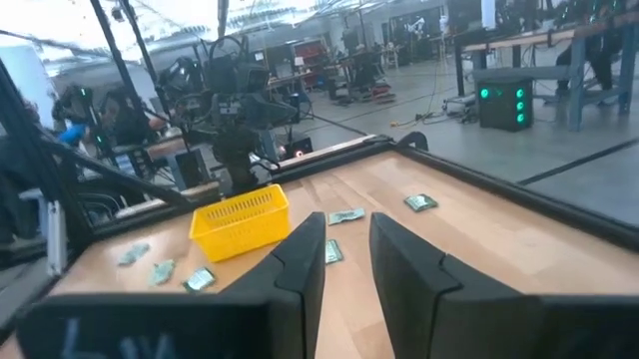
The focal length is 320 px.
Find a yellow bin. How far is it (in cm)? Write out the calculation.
Location: (238, 224)
Endpoints: (193, 240), (287, 208)
Apparent span = sqrt((287 - 193)**2 + (240 - 208)**2) = 99 px
Physical span ~ 14.5 cm
Distance = focal length * physical span / apparent span = 320 * 14.5 / 99 = 46.9 cm
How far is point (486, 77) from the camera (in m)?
3.164
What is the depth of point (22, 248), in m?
0.698
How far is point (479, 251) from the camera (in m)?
0.377
